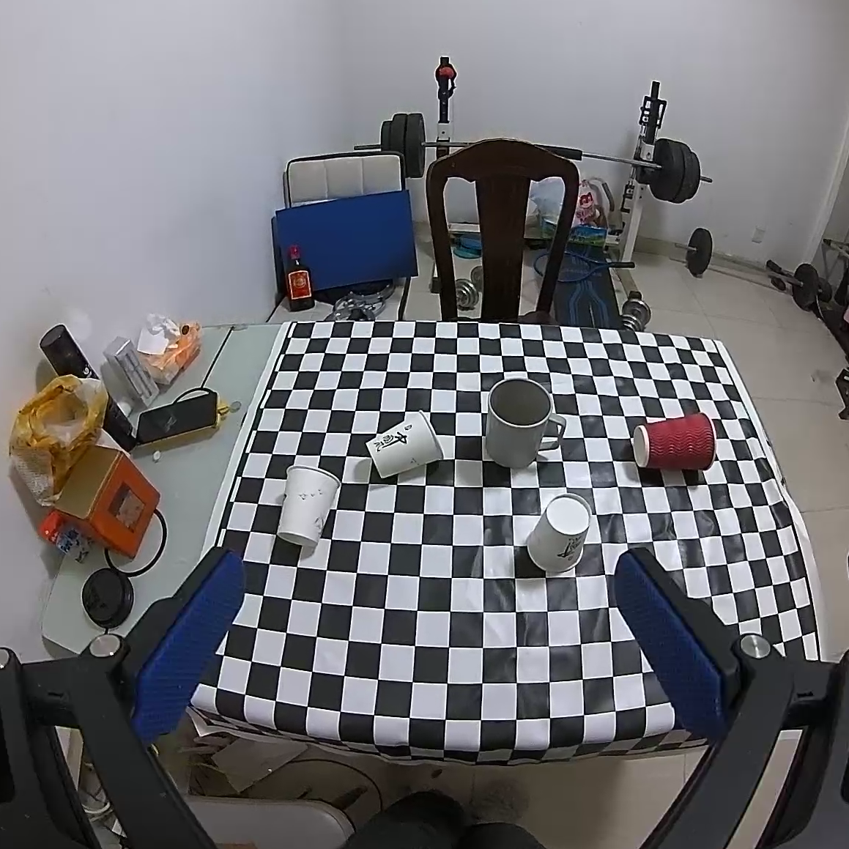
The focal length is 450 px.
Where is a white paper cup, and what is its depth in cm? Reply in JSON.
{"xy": [306, 505], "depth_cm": 52.4}
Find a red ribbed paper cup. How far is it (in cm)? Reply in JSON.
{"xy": [675, 440], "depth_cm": 55.5}
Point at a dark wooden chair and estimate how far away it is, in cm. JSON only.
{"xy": [500, 230], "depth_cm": 114.8}
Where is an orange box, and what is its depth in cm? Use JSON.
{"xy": [108, 499], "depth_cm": 48.0}
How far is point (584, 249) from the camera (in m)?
1.956
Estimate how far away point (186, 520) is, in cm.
57.7
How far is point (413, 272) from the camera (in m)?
1.412
